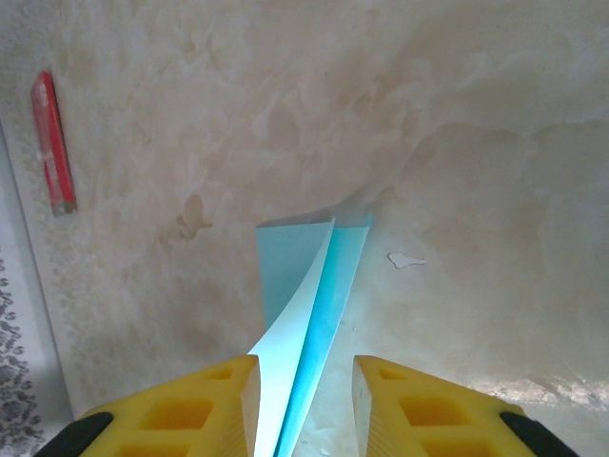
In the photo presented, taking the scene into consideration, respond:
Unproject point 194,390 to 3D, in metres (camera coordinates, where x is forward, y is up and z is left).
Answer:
(0.072, -0.031, 0.021)

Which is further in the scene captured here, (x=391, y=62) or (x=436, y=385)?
(x=391, y=62)

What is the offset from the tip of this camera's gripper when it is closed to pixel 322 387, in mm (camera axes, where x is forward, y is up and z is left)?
(106, -47, -9)

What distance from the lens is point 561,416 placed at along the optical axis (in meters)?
0.123

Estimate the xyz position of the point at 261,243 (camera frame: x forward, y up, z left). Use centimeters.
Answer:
(21.5, -0.6, 2.5)

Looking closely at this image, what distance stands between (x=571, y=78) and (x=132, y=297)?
0.365m

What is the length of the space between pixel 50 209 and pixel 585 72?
1.938ft

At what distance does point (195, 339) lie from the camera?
28.5 centimetres

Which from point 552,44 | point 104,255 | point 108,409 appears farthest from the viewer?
point 104,255

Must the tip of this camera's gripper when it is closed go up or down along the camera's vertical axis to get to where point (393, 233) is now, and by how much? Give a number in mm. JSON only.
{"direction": "up", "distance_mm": 35}

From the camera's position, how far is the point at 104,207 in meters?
0.372

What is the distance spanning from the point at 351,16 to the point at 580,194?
0.357 feet

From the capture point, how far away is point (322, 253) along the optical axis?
0.591 feet

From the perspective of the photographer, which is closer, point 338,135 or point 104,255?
point 338,135

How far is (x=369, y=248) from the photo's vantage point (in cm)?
16.5

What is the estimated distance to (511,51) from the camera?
0.117 metres

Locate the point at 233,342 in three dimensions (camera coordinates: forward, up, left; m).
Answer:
(0.250, -0.073, 0.047)

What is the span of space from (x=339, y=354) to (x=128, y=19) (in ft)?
0.930

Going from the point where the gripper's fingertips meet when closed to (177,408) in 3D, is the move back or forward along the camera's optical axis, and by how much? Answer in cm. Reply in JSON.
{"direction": "back", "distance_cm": 2.2}

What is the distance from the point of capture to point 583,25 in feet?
0.343

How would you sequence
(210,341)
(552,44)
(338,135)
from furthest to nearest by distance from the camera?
1. (210,341)
2. (338,135)
3. (552,44)

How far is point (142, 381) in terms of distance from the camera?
1.226ft

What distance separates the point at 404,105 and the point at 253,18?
0.331ft

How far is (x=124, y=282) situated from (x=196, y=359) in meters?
0.132

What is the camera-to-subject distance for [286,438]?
7.76 inches

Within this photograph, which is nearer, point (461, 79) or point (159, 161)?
point (461, 79)

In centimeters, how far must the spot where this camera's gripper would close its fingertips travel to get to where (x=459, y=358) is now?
8.0
